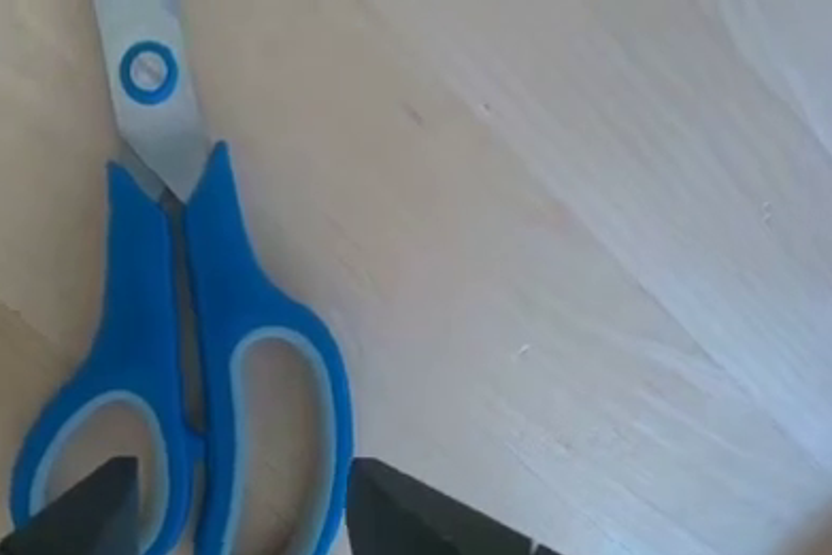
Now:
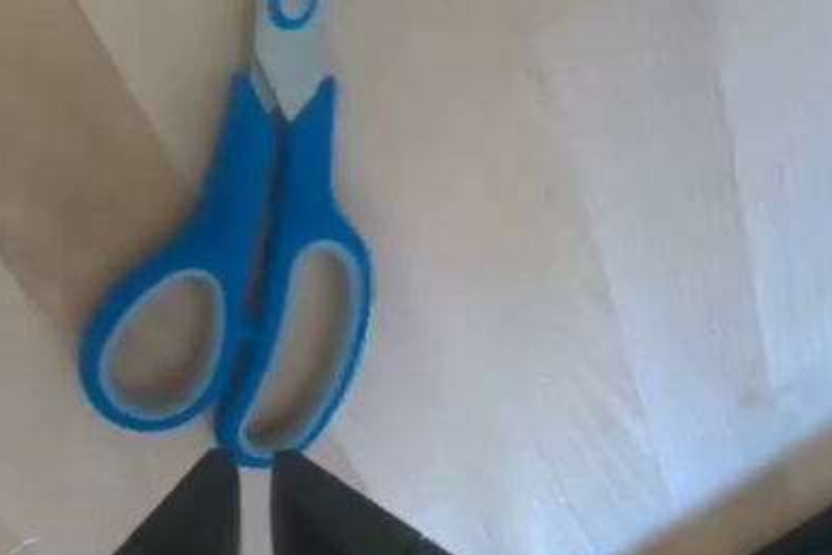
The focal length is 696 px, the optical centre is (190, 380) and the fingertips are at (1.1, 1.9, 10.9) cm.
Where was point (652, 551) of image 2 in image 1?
[819, 544]
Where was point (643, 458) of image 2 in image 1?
[741, 417]
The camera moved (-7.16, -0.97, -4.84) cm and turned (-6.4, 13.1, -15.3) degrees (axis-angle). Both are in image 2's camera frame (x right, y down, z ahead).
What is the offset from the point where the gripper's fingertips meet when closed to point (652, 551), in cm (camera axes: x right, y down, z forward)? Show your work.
In image 1: (819, 544)
Lens distortion: small
Corrected for the turn = (819, 544) rotated by (6.4, -13.1, 15.3) degrees = (523, 560)
Parallax in x = 523 − 652 = -129 px
Pixels from centre = 523 − 190 = 333 px
Depth = (focal length × move right − pixels from centre × move ahead) / parallax = (696 × (-7.16) − 333 × (-4.84)) / (-129) = (-4983.36 − (-1611.72)) / (-129) = -3371.64 / (-129) = 26.1 cm
Right of the camera ≈ 17.5 cm
Down from the camera ≈ 6.5 cm
From the fingertips = (right, down, depth) − fingertips = (17.5, 6.5, 26.1) − (1.1, 1.9, 10.9) = (16.4, 4.6, 15.2) cm
Between the fingers? no
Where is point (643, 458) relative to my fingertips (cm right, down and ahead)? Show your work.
In image 1: (741, 417)
Lens distortion: small
Corrected for the turn = (741, 417) rotated by (6.4, -13.1, 15.3) degrees = (502, 445)
Parallax in x = 502 − 643 = -141 px
Pixels from centre = 502 − 190 = 312 px
Depth = (focal length × move right − pixels from centre × move ahead) / parallax = (696 × (-7.16) − 312 × (-4.84)) / (-141) = (-4983.36 − (-1510.08)) / (-141) = -3473.28 / (-141) = 24.6 cm
Right of the camera ≈ 16.2 cm
Down from the camera ≈ 2.8 cm
From the fingertips = (right, down, depth) − fingertips = (16.2, 2.8, 24.6) − (1.1, 1.9, 10.9) = (15.1, 0.9, 13.7) cm
Between the fingers? no
